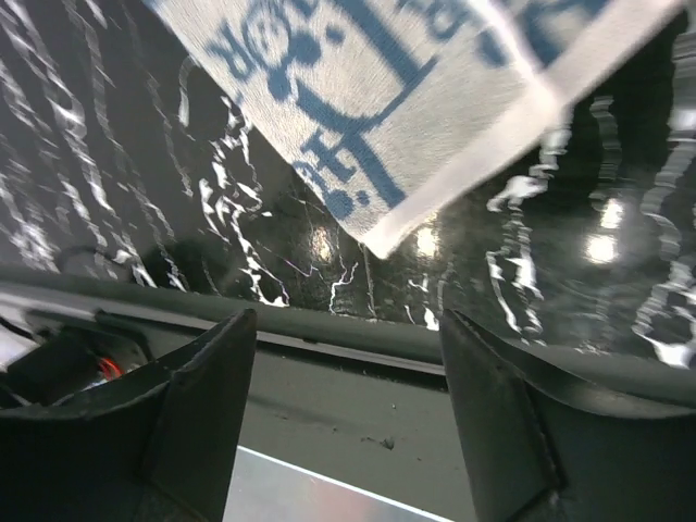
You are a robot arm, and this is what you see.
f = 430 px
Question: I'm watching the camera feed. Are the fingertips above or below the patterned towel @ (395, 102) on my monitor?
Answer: below

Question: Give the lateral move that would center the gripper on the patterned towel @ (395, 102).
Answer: right by 0.019 m

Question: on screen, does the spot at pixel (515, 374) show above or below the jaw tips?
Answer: below

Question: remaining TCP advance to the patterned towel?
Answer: about 0.078 m

